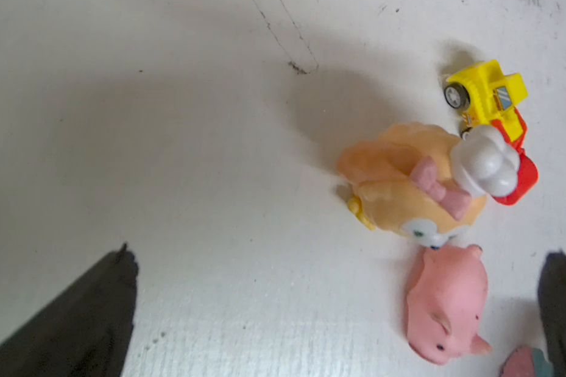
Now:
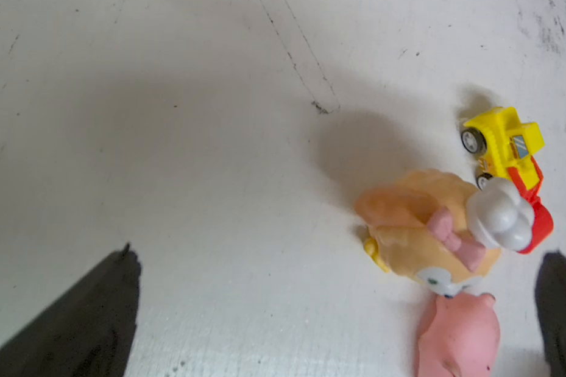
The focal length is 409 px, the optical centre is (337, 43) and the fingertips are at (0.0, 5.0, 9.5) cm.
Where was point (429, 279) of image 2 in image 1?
[415, 231]
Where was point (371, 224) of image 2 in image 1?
[354, 181]
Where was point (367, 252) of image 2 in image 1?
[351, 211]
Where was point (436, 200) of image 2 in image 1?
[419, 151]
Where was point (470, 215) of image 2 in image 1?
[454, 164]
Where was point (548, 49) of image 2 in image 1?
[529, 3]
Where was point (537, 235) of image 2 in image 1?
[522, 185]
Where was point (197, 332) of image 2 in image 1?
[177, 302]
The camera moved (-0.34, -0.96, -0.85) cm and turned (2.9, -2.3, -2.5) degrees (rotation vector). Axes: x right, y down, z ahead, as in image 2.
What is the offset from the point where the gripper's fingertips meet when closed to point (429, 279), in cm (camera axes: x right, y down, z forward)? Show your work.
Match in image 1: (415, 231)
Lens distortion: small, but non-square pixels can throw off triangulation
Depth ~ 15.2 cm
Right of the camera ~ 3.4 cm
Down from the camera ~ 8.2 cm
From the fingertips = (right, down, depth) - fingertips = (3.4, 8.2, 15.2) - (0.0, 5.0, 9.5) = (3.4, 3.2, 5.7) cm
Between the fingers? no
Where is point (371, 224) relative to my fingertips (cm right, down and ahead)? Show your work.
Match in image 1: (354, 181)
Lens distortion: small, but non-square pixels can throw off triangulation
Depth ~ 16.0 cm
Right of the camera ~ 1.3 cm
Down from the camera ~ 6.7 cm
From the fingertips = (right, down, depth) - fingertips = (1.3, 6.7, 16.0) - (0.0, 5.0, 9.5) = (1.3, 1.7, 6.5) cm
Between the fingers? no
